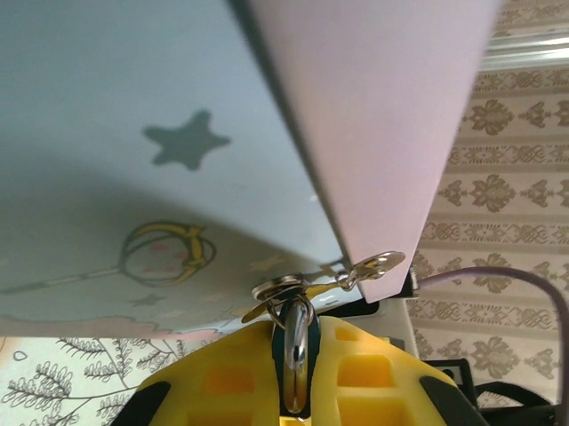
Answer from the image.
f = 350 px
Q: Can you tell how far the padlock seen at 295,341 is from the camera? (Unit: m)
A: The camera is 0.070 m from the padlock seen at 295,341.
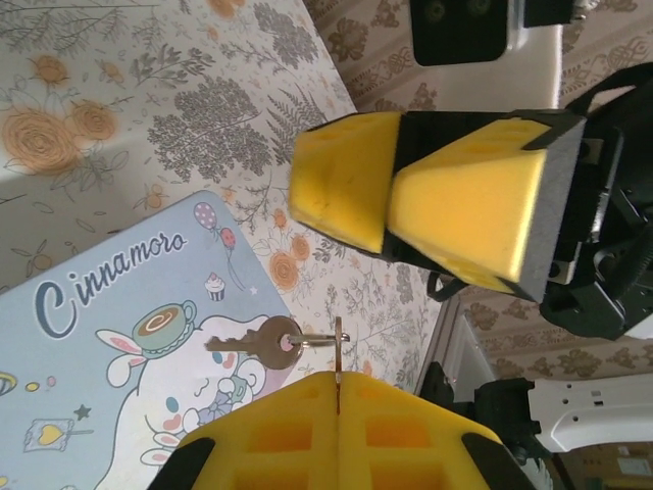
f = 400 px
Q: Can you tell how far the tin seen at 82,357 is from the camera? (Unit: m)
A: The camera is 0.164 m from the tin seen at 82,357.
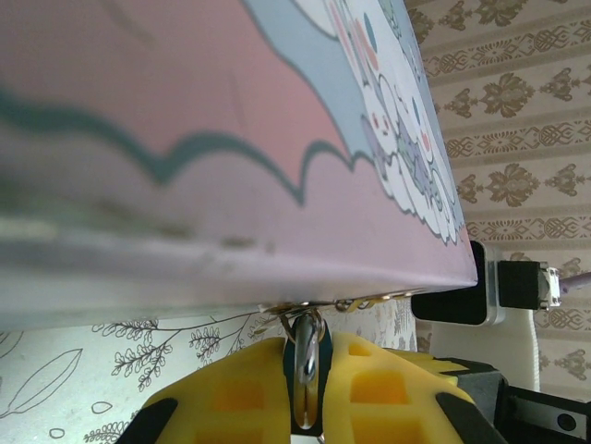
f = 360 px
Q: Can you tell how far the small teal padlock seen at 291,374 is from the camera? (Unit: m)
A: The camera is 0.073 m from the small teal padlock seen at 291,374.
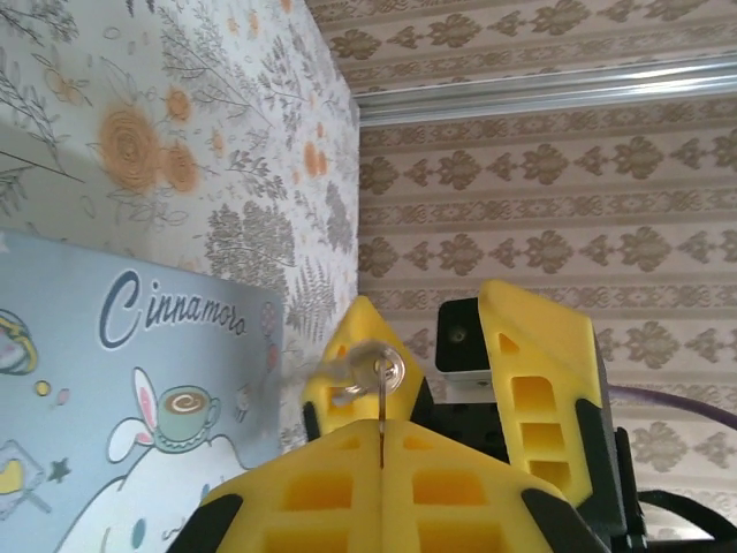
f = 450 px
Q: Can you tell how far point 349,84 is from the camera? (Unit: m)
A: The camera is 0.732 m from point 349,84.
